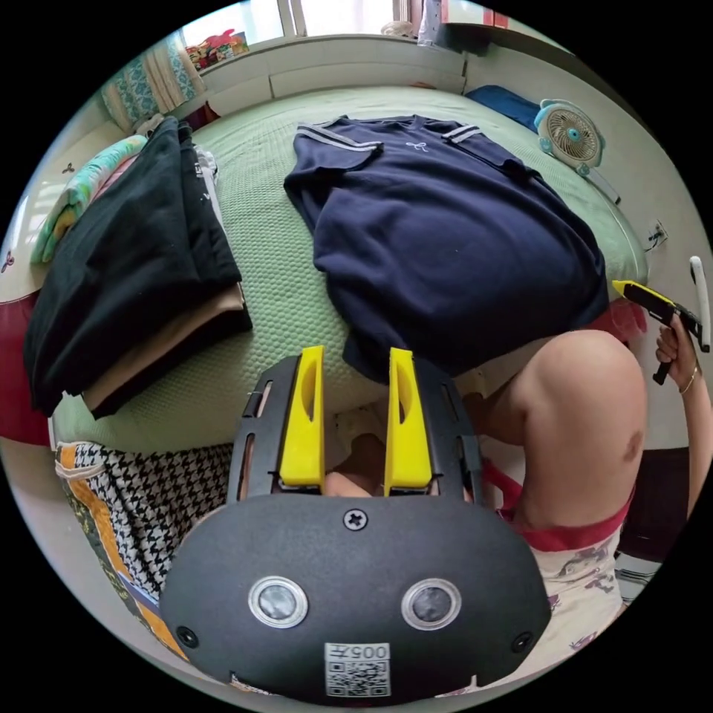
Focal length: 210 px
Would the spot at pixel 204,229 be more than 2.8 inches from the camera in this shot? Return a boolean. True
What is the distance between the spot at pixel 204,229 and the spot at pixel 268,260, measured point to point in inches? Just the number. 3.8
What depth does the camera see the spot at pixel 514,292 at in inches? Just the number. 9.5
Quick one: depth of the spot at pixel 497,234 in inches? Just the number. 9.4
If you stretched a string from the spot at pixel 497,234 straight to the spot at pixel 514,292, how long would it be in inches? Just the number. 3.7
